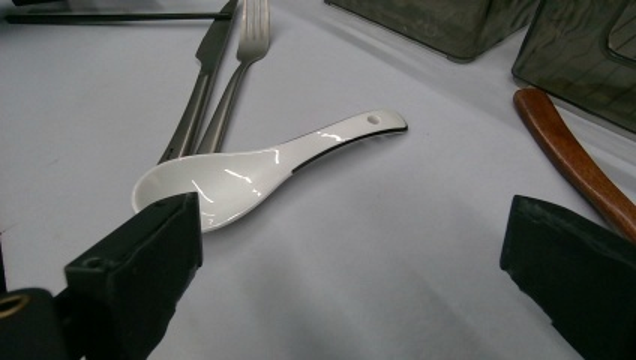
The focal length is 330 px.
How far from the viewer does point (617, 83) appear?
14.7 cm

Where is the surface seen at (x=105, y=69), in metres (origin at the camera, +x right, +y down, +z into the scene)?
(-0.162, -0.085, 0.248)

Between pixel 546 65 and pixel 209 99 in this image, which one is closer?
pixel 546 65

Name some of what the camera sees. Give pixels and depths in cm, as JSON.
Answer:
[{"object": "white ceramic spoon", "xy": [255, 170], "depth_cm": 15.1}]

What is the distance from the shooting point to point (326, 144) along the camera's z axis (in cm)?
15.6

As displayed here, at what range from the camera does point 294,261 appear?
13.3cm

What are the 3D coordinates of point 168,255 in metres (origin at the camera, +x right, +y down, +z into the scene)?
(-0.031, 0.016, 0.067)

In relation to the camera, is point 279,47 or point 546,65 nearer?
point 546,65

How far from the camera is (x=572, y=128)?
0.16 metres

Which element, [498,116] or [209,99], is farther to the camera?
[209,99]

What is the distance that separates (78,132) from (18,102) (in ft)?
0.25

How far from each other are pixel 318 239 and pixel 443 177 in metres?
0.07

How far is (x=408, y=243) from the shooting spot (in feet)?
0.44

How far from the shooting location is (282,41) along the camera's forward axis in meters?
0.24

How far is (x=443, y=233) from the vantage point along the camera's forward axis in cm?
13.4

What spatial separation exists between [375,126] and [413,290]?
80 mm

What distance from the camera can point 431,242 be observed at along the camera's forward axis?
132mm

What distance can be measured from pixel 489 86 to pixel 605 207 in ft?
0.29
